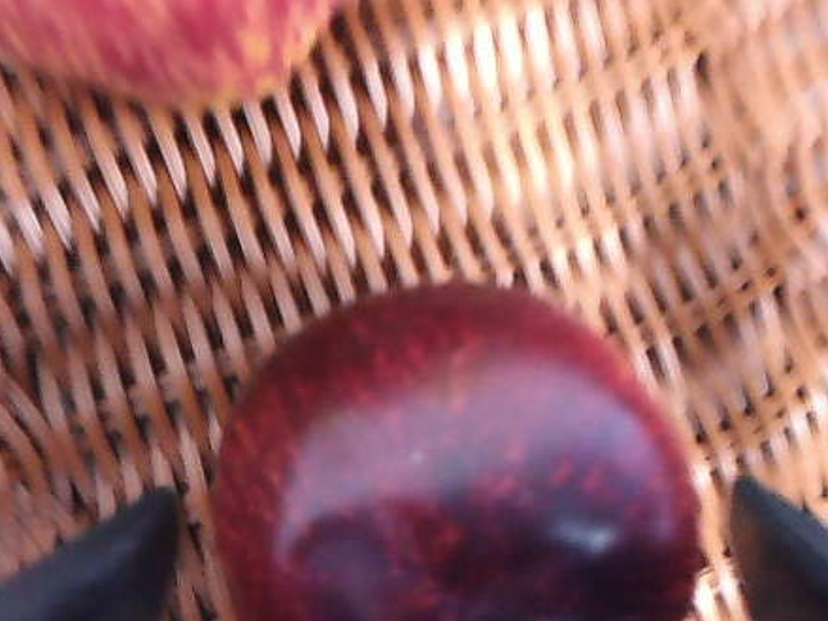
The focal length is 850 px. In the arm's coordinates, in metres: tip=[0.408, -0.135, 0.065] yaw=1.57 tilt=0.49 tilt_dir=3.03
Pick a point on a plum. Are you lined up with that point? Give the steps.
Plum: pixel (459, 516)
Where the gripper would land: (464, 505)
Error right in the picture: about -0.002 m
Error up in the picture: about 0.003 m
Picture right, in the arm's axes = (cos(yaw), sin(yaw)) = (cos(1.57), sin(1.57)) = (0.001, 1.000)
Picture up, in the arm's axes = (-sin(yaw), cos(yaw)) = (-1.000, 0.001)
Move = error right * picture right + error up * picture up = -0.002 * (0.001, 1.000) + 0.003 * (-1.000, 0.001) = (-0.003, -0.002) m
Target = tip + move = (0.408, -0.135) + (-0.003, -0.002) = (0.405, -0.137) m
Length of the move = sqrt((-0.003)^2 + (-0.002)^2) = 0.004 m
Lined up (within 0.02 m)? 0.004 < 0.02, so yes
